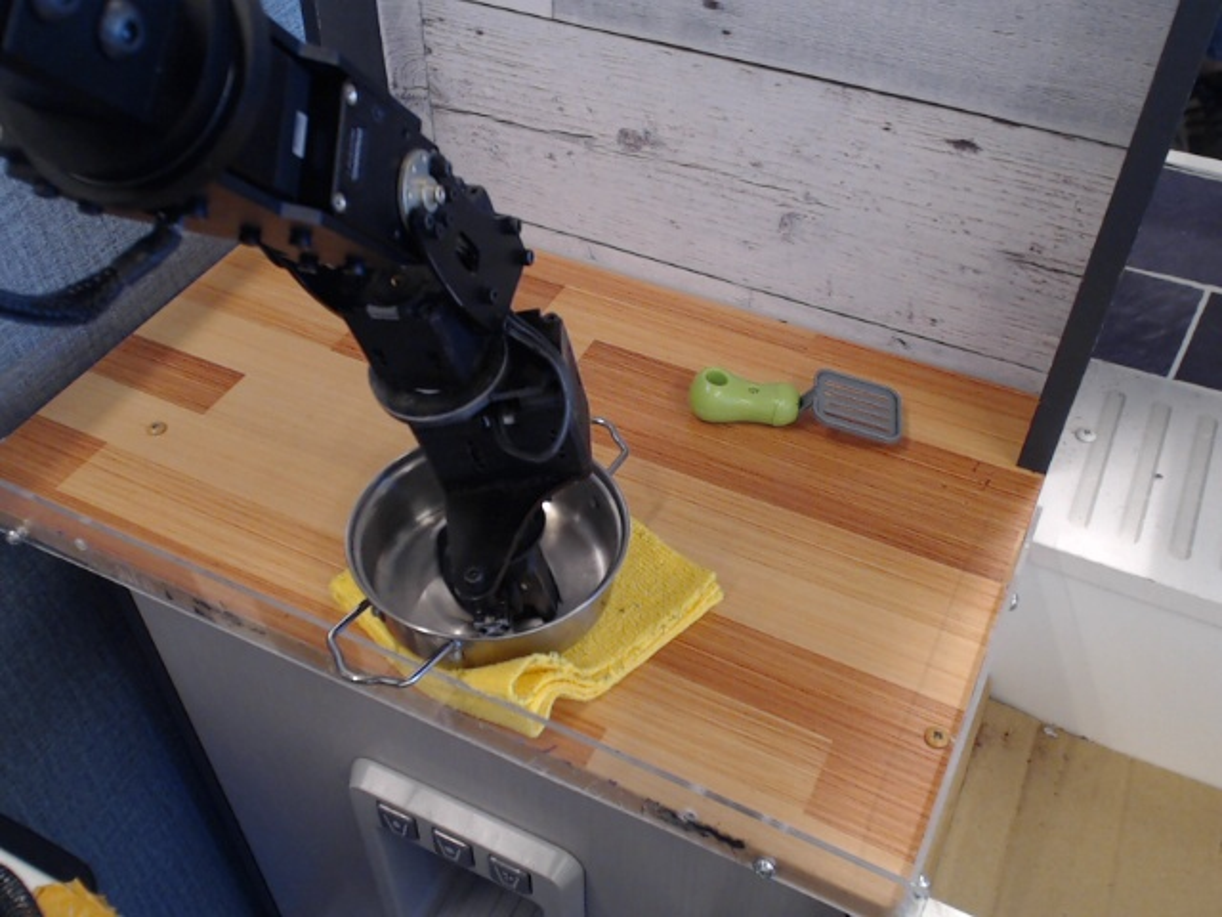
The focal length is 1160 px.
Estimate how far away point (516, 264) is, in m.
0.32
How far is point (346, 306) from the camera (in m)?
0.29
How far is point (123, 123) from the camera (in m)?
0.18
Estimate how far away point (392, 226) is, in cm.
25.5
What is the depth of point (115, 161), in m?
0.19
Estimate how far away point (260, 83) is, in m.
0.19
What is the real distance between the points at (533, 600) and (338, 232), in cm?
16.1
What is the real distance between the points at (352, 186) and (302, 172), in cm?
1.1
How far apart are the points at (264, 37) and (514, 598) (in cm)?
20.7
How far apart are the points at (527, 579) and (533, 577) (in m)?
0.002
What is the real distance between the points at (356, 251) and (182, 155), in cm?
6.1
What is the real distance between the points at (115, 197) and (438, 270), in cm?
8.8
